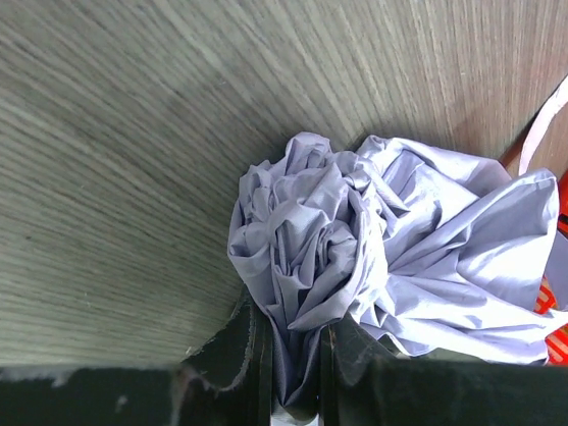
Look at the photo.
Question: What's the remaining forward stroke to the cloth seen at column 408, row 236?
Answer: The cloth seen at column 408, row 236 is 0.036 m ahead.

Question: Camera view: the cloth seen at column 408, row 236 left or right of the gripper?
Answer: Right, as far as I can tell.

